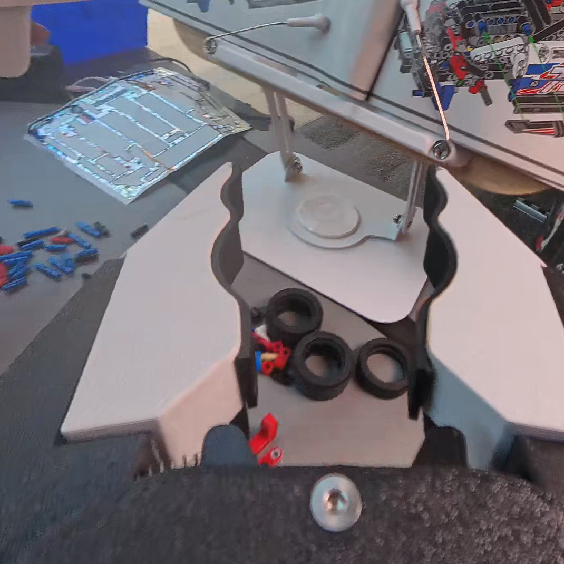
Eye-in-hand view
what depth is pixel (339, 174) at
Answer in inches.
18.7 inches

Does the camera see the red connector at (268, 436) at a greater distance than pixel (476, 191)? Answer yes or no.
no

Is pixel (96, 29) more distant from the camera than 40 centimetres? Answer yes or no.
yes

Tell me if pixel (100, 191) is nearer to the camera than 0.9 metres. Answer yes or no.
yes

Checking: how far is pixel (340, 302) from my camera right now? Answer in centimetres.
36.3 centimetres

